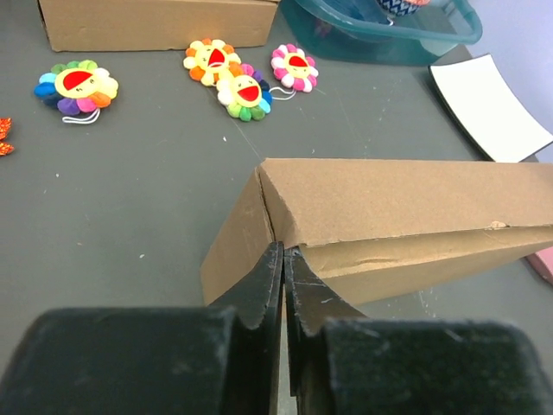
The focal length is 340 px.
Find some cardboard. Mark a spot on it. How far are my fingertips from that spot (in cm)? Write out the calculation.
Where the fingertips would meet: pixel (283, 251), depth ≈ 14.9 cm
Cardboard: pixel (79, 25), depth ≈ 34.0 cm
Forward = object depth - fingertip depth = 34.0 - 14.9 = 19.1 cm
Right of the fingertips ≈ -20.6 cm
Down from the fingertips ≈ -20.5 cm
Distance = √(forward² + right² + down²) = √(19.1² + (-20.6)² + (-20.5)²) = 34.8 cm
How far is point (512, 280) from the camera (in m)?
0.47
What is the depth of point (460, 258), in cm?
20.2
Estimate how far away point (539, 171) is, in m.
0.25
